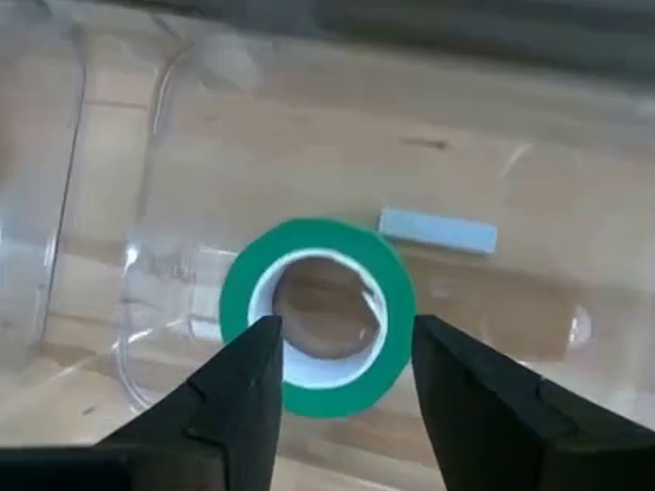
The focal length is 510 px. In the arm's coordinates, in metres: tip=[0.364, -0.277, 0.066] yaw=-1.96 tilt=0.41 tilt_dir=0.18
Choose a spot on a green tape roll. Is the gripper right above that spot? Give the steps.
Green tape roll: at (333, 387)
Where the gripper would land: (376, 308)
Offset right in the picture: about -0.013 m
Offset up in the picture: about -0.024 m
Picture right, in the arm's axes = (cos(yaw), sin(yaw)) = (cos(-1.96), sin(-1.96)) = (-0.379, -0.925)
Picture up, in the arm's axes = (-sin(yaw), cos(yaw)) = (0.925, -0.379)
Move = offset right * picture right + offset up * picture up = -0.013 * (-0.379, -0.925) + (-0.024) * (0.925, -0.379) = (-0.017, 0.021) m
Target = tip + move = (0.364, -0.277) + (-0.017, 0.021) = (0.347, -0.256) m
Distance to move = sqrt((-0.017)^2 + 0.021^2) = 0.027 m
Lined up (within 0.02 m)? 0.027 >= 0.02, so no
